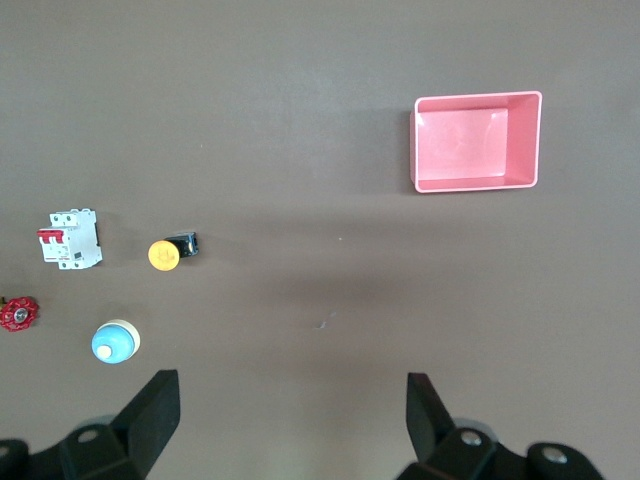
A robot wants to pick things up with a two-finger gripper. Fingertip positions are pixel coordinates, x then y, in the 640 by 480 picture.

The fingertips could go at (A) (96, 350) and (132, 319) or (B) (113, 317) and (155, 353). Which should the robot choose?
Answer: A

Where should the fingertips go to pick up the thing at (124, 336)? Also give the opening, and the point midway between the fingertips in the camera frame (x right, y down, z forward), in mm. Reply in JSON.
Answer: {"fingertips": [[99, 319], [138, 358]], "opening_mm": 83, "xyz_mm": [-311, 150, 588]}

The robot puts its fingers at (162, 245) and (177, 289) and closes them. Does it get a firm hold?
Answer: No

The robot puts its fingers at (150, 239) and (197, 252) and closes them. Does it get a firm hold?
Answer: Yes

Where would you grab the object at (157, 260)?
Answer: [[160, 231], [185, 268]]

